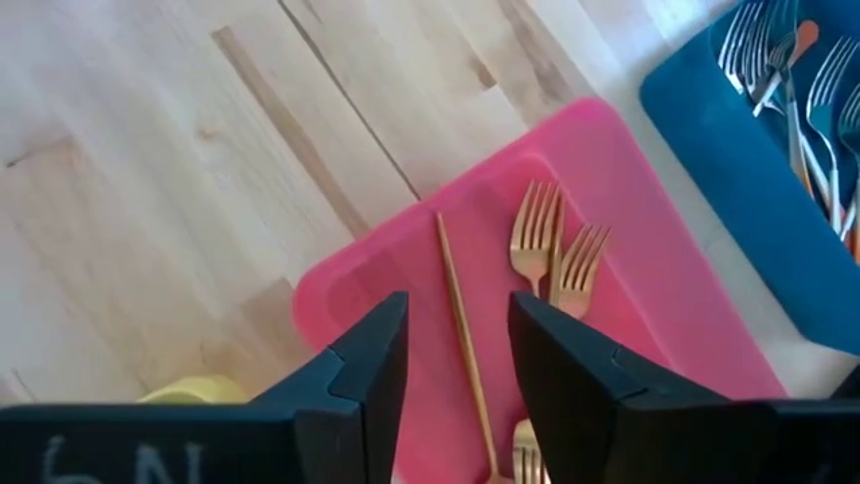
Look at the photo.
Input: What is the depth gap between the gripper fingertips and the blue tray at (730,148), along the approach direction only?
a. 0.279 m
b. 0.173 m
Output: b
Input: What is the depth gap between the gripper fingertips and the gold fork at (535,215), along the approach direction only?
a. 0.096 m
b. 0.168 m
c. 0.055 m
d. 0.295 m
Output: b
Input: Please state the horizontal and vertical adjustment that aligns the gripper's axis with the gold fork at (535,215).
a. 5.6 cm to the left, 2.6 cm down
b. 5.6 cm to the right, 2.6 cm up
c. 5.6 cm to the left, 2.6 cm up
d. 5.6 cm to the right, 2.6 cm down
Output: d
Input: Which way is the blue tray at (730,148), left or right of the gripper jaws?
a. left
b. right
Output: b
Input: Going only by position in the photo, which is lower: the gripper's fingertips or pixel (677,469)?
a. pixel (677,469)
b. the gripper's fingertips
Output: a
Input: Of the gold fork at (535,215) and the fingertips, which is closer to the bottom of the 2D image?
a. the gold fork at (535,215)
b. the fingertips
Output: b
